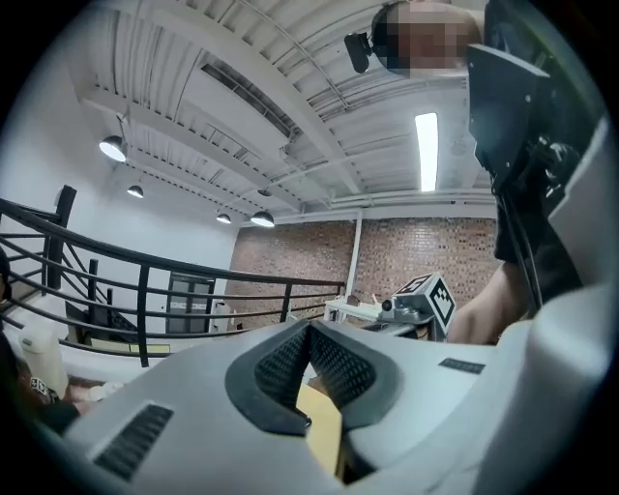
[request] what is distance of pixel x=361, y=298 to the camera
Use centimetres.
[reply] 345.6 centimetres
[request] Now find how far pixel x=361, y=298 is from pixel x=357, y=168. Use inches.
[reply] 121.6 inches
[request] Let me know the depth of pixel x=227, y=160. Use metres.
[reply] 2.872 metres
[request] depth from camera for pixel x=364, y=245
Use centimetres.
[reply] 370.2 centimetres
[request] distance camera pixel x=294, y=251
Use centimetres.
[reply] 509.5 centimetres
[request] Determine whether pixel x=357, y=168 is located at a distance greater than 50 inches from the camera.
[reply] yes
